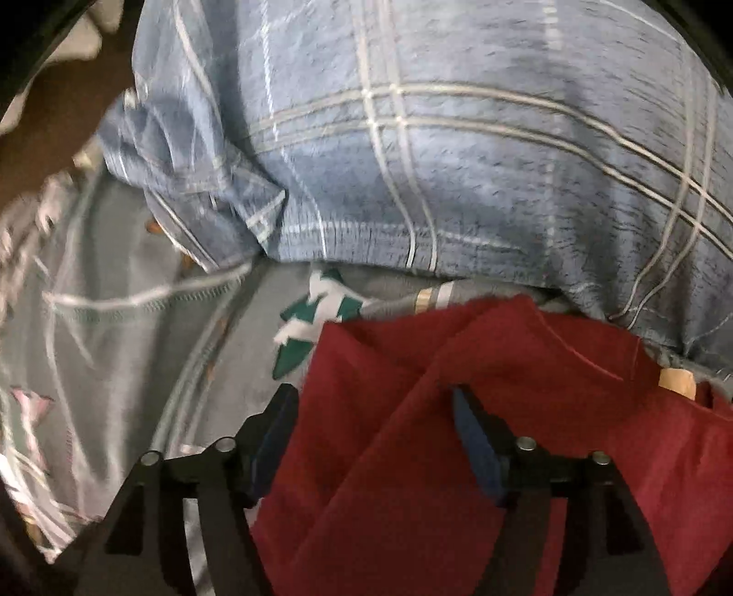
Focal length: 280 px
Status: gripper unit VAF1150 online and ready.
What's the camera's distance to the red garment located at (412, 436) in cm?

Around 10.8 centimetres

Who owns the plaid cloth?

Can't tell from the photo.

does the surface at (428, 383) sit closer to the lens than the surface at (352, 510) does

No

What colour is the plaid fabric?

The plaid fabric is blue with pale lines.

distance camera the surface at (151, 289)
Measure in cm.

Around 18.5 centimetres

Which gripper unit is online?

Gripper unit VAF1150 is online.

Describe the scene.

Several pieces of fabric are piled together, including a blue plaid one at the top, a dark red one at the lower right and a grey one with patterns on the left. Two black gripper fingers reach in from the bottom of the view.

